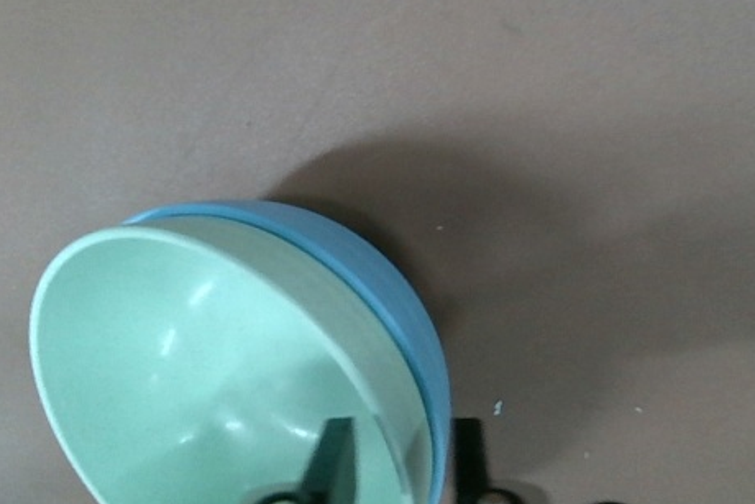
**What distance along the pointing axis separates the jaws from the blue bowl located at (384, 278)? Tell me briefly.**
Close to 15 millimeters.

**side-to-side offset of the blue bowl located at (384, 278) from fingertips
Tell me briefly.**
5 millimeters left, more or less.

**What vertical offset, in the gripper frame, lies between the blue bowl located at (384, 278) and the gripper's approach axis? Tell me briefly.**
That's 43 millimeters up, gripper frame.

